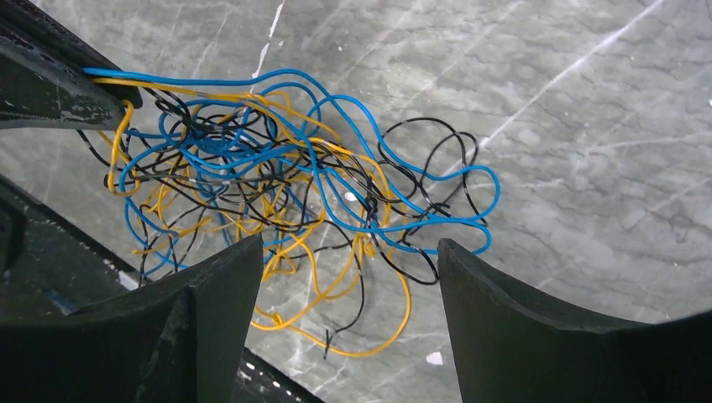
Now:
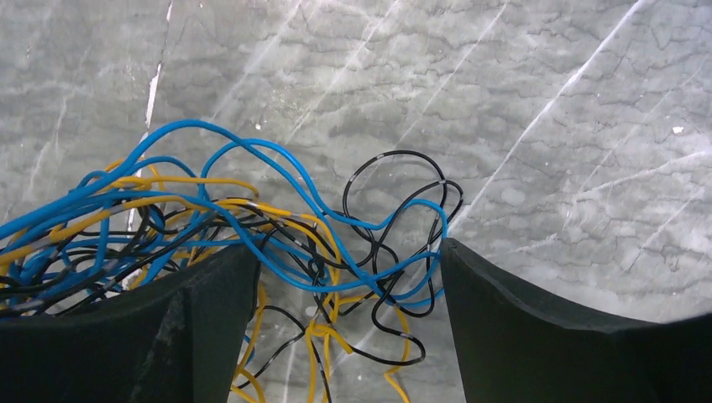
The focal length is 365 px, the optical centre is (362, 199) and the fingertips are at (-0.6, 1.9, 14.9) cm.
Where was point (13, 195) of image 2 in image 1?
[186, 73]
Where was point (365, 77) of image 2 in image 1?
[425, 20]
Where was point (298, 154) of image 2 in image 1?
[363, 73]
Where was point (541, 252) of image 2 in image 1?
[545, 192]
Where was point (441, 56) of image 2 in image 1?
[489, 8]
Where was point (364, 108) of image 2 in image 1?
[419, 44]
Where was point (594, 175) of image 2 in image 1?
[612, 132]
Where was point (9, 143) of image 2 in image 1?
[191, 39]
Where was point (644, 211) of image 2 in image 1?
[658, 177]
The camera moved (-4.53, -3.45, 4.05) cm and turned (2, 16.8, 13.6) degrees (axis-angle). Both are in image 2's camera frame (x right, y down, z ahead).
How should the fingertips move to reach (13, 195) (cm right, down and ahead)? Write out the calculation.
In image 1: (186, 73)
Lens distortion: small
Without the rotation = (186, 73) rotated by (-2, -16.8, -13.6) degrees = (-1, 129)
Parallax in y = 129 - 195 = -66 px
Pixels from centre = 129 - 199 = -70 px
Depth = (focal length * move down - pixels from centre * move ahead) / parallax = (365 * (-3.45) - (-70) * 4.05) / (-66) = (-1259.25 - (-283.5)) / (-66) = -975.75 / (-66) = 14.8 cm
Right of the camera ~ -14.4 cm
Down from the camera ~ -0.2 cm
From the fingertips = (right, down, depth) - fingertips = (-14.4, -0.2, 14.8) - (-0.6, 1.9, 14.9) = (-13.8, -2.1, -0.1) cm
Between the fingers? no
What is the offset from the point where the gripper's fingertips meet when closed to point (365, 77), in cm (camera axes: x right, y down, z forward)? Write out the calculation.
In image 1: (425, 20)
Lens distortion: small
Without the rotation = (425, 20) rotated by (-2, -16.8, -13.6) degrees = (276, 37)
Parallax in x = 276 - 365 = -89 px
Pixels from centre = 276 - 362 = -86 px
Depth = (focal length * move right - pixels from centre * move ahead) / parallax = (365 * (-4.53) - (-86) * 4.05) / (-89) = (-1653.45 - (-348.3)) / (-89) = -1305.15 / (-89) = 14.7 cm
Right of the camera = (x - centre x) * depth / focal length = (365 - 362) * 14.7 / 365 = 0.1 cm
Down from the camera = (y - centre y) * depth / focal length = (77 - 199) * 14.7 / 365 = -4.9 cm
From the fingertips = (right, down, depth) - fingertips = (0.1, -4.9, 14.7) - (-0.6, 1.9, 14.9) = (0.7, -6.8, -0.2) cm
Between the fingers? no
